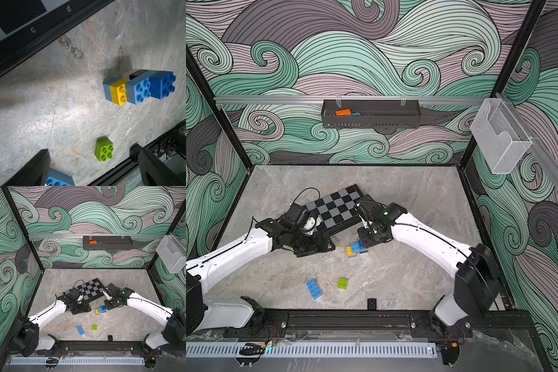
> What planar move lines the claw up with the dark blue brick near (160, 85), no forward motion? No need to be exact.
Right: 0.10 metres / up: 0.03 metres
> If the gripper moves 0.04 metres in the direction it points, is it still short of the dark blue brick near (160, 85), or not?
Yes
